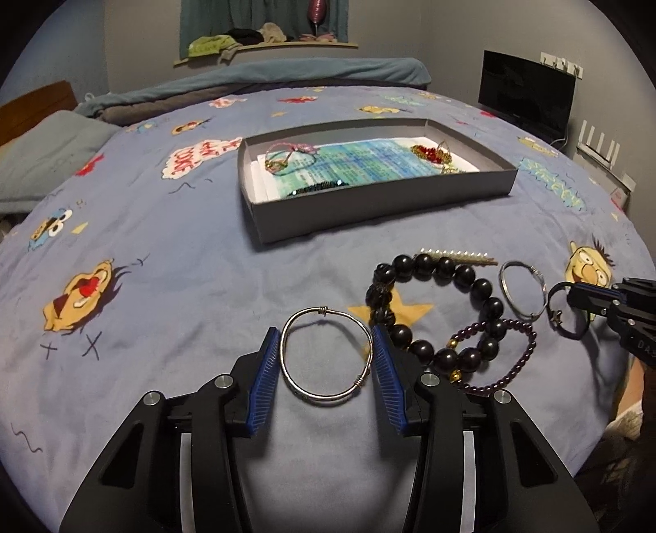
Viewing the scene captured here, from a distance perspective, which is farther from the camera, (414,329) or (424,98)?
(424,98)

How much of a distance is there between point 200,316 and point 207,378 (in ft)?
0.132

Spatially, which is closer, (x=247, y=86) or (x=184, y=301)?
(x=184, y=301)

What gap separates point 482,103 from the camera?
123.4cm

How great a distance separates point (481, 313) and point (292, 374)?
12.0cm

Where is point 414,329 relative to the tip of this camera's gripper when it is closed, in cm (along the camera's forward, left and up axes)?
(0.6, -5.0, 0.1)

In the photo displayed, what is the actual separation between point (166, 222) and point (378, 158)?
0.257 meters

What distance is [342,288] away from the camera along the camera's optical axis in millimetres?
153

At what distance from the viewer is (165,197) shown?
0.245 m

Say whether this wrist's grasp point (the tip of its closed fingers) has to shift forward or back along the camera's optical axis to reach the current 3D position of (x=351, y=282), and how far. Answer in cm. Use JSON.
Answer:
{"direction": "forward", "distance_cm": 2.5}

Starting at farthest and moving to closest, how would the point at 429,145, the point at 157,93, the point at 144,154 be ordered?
the point at 157,93
the point at 144,154
the point at 429,145

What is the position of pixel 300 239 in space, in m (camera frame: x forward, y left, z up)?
(0.187, 0.021, 0.023)

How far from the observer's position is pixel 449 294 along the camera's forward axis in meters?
0.148

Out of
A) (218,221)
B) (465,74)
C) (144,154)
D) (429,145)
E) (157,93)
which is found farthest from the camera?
(465,74)

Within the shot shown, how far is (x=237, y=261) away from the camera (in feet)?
0.567

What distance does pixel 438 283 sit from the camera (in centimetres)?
15.3

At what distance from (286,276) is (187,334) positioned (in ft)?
0.237

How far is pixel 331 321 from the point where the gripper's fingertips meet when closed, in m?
0.010

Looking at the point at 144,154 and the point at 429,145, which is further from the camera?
the point at 144,154

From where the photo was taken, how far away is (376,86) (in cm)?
97.6

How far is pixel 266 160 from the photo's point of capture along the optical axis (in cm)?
29.0

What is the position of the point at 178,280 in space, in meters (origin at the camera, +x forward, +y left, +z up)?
(0.158, 0.107, -0.007)

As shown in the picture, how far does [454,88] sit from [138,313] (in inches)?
91.32

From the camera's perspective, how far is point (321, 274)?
161 mm

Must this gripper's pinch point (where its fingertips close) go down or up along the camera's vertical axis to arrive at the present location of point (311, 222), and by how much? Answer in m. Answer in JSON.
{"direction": "up", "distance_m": 0.070}

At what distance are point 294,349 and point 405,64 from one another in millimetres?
1426

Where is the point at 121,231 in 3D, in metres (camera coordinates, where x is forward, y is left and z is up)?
(0.204, 0.223, 0.043)
